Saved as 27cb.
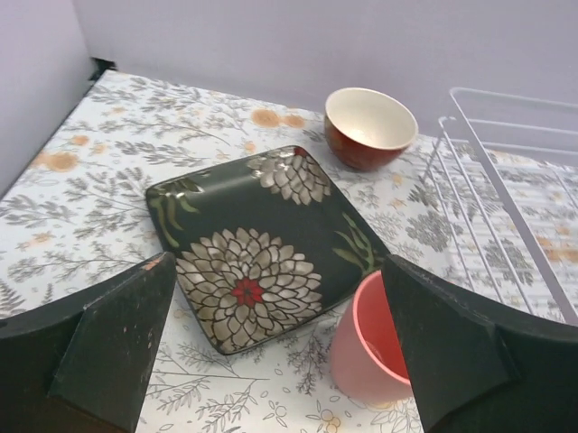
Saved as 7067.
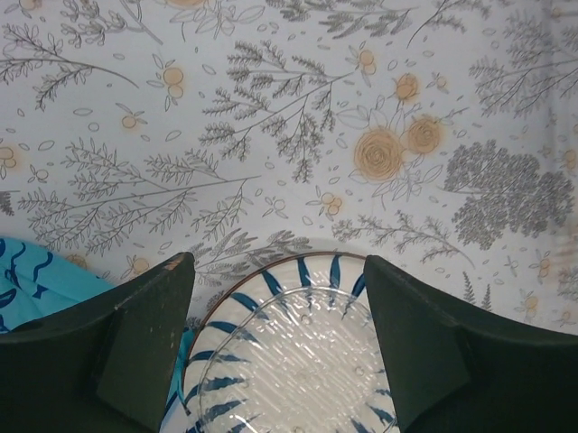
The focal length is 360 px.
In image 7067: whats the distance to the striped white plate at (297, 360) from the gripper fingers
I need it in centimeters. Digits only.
14.9
